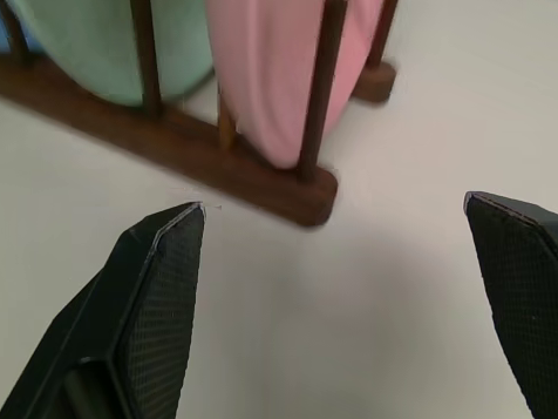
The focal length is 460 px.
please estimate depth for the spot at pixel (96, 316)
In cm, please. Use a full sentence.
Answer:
The estimated depth of the spot at pixel (96, 316) from the camera is 6.4cm.
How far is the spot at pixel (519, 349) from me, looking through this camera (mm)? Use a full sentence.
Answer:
From the lens, the spot at pixel (519, 349) is about 79mm away.
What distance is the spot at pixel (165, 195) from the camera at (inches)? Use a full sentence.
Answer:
Along the camera's viewing axis, the spot at pixel (165, 195) is 8.0in out.
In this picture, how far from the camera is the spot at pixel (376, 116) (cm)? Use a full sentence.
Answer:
Relative to the camera, the spot at pixel (376, 116) sits at a depth of 24.6cm.
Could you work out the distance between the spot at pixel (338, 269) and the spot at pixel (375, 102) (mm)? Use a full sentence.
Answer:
Going straight from the spot at pixel (338, 269) to the spot at pixel (375, 102) covers 112mm.
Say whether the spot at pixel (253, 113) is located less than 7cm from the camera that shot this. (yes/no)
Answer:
no
